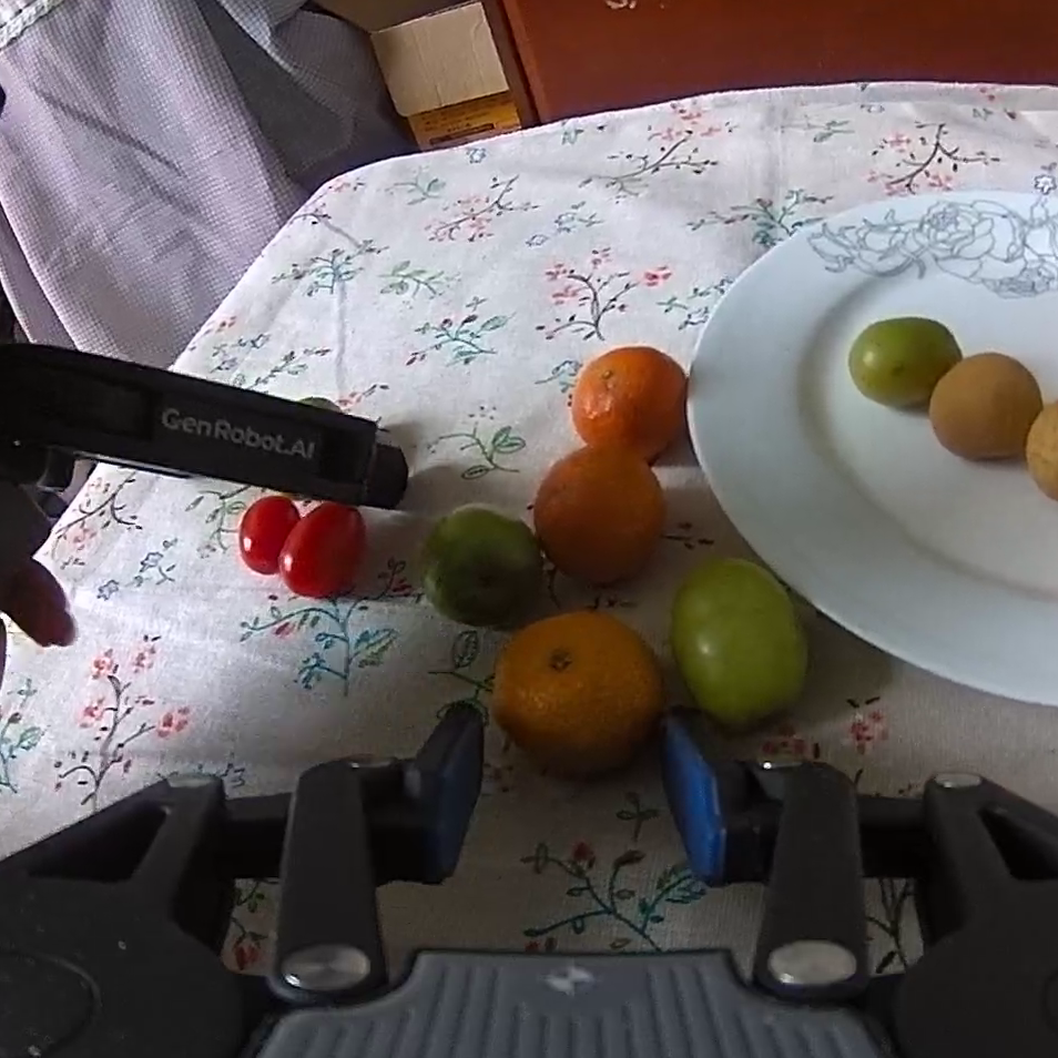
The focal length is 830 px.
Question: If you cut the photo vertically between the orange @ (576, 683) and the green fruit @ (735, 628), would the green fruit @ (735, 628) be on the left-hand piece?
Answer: no

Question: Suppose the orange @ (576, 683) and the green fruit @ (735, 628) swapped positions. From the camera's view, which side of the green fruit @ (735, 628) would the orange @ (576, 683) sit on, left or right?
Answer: right

